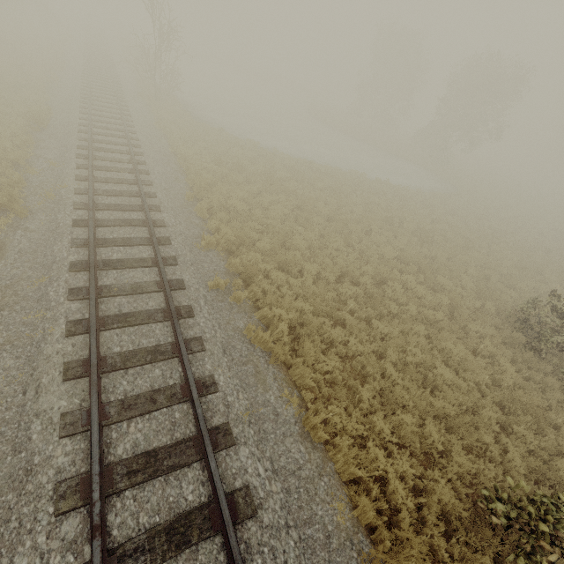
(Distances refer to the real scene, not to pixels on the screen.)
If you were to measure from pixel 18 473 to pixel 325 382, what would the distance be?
19.0ft

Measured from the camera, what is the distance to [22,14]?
103ft

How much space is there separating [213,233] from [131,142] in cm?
774

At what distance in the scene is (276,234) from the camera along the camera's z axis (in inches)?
448

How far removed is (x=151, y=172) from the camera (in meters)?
11.9

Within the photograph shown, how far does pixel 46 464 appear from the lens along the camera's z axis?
4.05 meters

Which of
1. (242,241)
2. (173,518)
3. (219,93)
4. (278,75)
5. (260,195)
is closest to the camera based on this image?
(173,518)

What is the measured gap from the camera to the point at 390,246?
1382cm

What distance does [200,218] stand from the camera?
35.2 ft

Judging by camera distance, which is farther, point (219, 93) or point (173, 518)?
point (219, 93)

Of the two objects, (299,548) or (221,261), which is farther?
(221,261)

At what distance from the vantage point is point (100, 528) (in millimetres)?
3568

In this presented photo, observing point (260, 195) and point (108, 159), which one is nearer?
point (108, 159)

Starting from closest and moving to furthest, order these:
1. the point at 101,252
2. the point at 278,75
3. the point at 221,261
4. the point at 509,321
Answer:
the point at 101,252, the point at 221,261, the point at 509,321, the point at 278,75

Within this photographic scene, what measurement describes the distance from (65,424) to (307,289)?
22.4ft

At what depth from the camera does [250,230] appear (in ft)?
36.8

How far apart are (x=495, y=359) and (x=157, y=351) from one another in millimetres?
10172

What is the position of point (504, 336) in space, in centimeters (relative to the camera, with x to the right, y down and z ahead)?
(817, 199, 1036)

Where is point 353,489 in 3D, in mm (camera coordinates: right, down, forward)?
(1356, 3918, 5324)

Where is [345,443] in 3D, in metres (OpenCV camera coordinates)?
(1.29, 3.26, 5.69)

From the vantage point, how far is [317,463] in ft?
17.3
